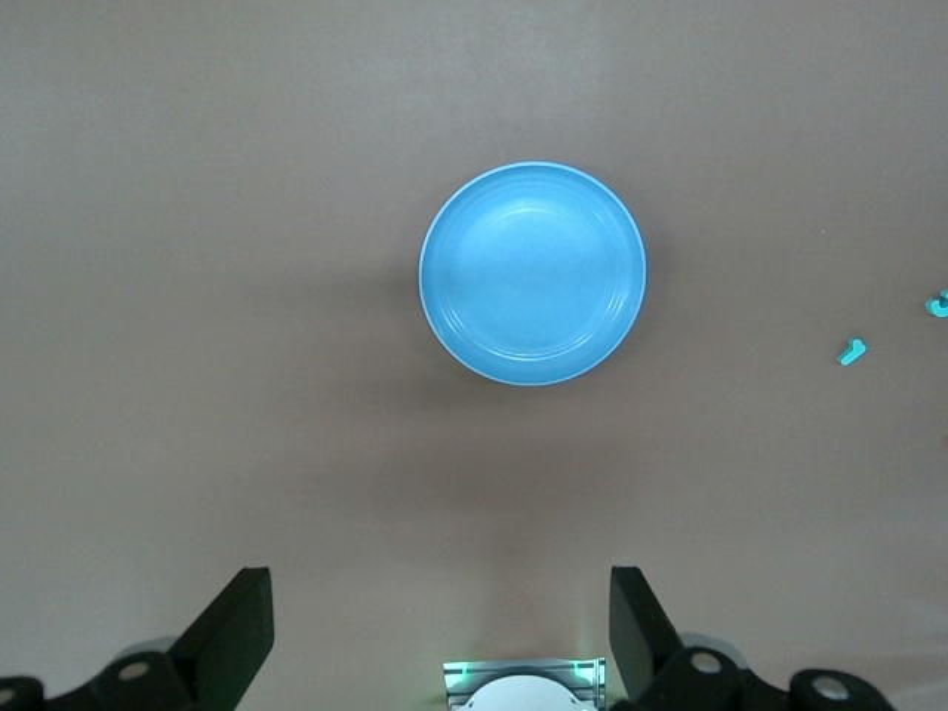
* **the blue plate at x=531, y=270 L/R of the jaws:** right
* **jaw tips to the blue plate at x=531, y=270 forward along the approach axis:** 36.3 centimeters
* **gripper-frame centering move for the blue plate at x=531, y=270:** right: 5.7 centimeters / up: 11.3 centimeters
